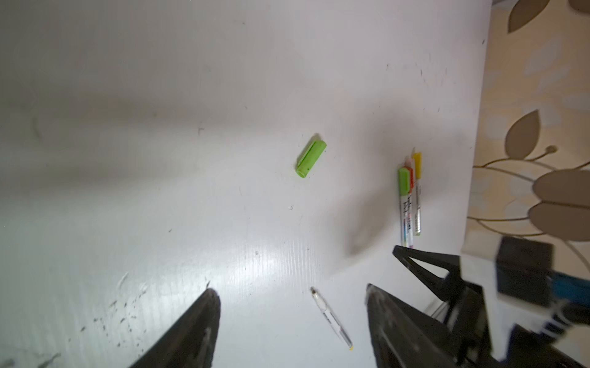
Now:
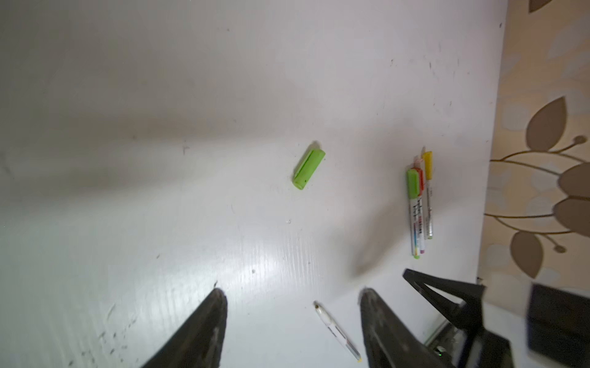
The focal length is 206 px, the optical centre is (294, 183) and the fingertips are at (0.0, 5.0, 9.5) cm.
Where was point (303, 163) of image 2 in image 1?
[306, 153]
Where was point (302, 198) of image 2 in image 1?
[304, 185]
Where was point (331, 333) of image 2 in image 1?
[326, 319]
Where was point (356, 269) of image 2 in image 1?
[349, 251]
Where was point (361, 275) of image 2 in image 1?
[354, 256]
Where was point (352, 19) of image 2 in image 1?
[353, 23]
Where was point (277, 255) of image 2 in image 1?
[279, 239]
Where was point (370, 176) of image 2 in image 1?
[366, 170]
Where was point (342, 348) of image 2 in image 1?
[335, 335]
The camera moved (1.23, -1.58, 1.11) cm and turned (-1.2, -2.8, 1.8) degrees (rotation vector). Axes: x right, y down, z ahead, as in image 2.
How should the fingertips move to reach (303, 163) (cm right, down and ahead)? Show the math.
Match in image 1: (306, 153)
Lens distortion: small
Corrected for the turn = (306, 153) rotated by (1.2, 2.8, -1.8) degrees = (315, 148)
Parallax in y = 148 - 163 = -15 px
Pixels from centre = 148 - 183 = -35 px
Depth = (focal length · move down - pixels from centre · move ahead) / parallax = (206 · (-1.58) - (-35) · 1.11) / (-15) = (-325.48 - (-38.85)) / (-15) = -286.63 / (-15) = 19.1 cm
Right of the camera ≈ 0.9 cm
Down from the camera ≈ -1.7 cm
Offset = (right, down, depth) - fingertips = (0.9, -1.7, 19.1) - (0.0, 5.0, 9.5) = (0.9, -6.7, 9.6) cm
Between the fingers? no
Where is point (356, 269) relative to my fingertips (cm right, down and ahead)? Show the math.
Match in image 1: (349, 251)
Lens distortion: small, but non-square pixels can throw off triangulation
Depth ≈ 25.9 cm
Right of the camera ≈ 7.8 cm
Down from the camera ≈ 10.1 cm
Offset = (right, down, depth) - fingertips = (7.8, 10.1, 25.9) - (0.0, 5.0, 9.5) = (7.8, 5.1, 16.4) cm
Between the fingers? no
